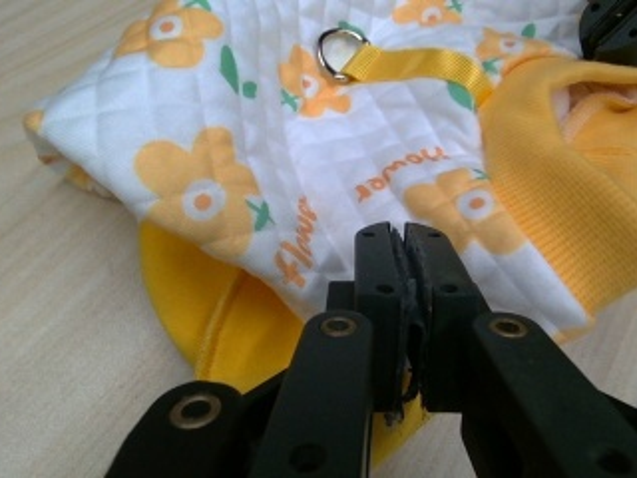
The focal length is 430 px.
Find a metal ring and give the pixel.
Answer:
[339,52]

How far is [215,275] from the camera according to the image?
106 millimetres

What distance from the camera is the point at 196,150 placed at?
0.10 m

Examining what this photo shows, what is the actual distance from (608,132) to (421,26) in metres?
0.09

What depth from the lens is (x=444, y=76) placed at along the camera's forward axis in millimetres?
133

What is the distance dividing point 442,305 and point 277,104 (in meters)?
0.09

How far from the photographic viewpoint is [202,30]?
111 mm

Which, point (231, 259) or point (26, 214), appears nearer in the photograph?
point (231, 259)

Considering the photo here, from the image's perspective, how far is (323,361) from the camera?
0.207ft

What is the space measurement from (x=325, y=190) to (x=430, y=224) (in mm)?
31

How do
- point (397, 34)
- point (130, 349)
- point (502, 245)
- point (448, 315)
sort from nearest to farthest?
point (448, 315)
point (502, 245)
point (130, 349)
point (397, 34)

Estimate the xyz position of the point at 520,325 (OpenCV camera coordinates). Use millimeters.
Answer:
(33, 14, 67)

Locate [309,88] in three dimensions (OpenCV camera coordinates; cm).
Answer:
(-0.3, -5.1, 14.9)

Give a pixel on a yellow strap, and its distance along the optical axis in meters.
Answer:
(417, 66), 0.141 meters

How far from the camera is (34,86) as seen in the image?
0.532ft

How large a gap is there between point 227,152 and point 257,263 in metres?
0.03

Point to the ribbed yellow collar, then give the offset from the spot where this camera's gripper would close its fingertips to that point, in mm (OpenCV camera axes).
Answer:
(576, 190), offset (39, -19, -17)

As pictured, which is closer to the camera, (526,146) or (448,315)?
(448,315)

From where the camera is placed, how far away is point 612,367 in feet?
0.41

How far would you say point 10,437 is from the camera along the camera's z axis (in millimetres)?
111
